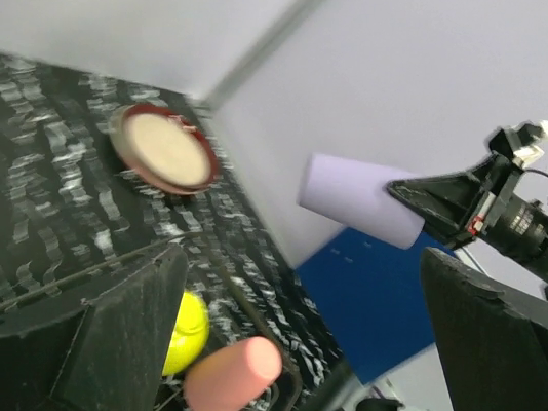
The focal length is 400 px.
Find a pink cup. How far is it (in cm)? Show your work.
Pixel: (236, 374)
Endpoints: (190, 406), (275, 347)
Span in the image = √((275 − 190)² + (406 − 347)²) = 103 px
True span ≈ 12.4 cm
Distance = focal length × true span ÷ span in the image = 400 × 12.4 ÷ 103 = 48.2 cm
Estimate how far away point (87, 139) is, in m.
0.64
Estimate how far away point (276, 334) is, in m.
0.71
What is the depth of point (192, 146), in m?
0.82
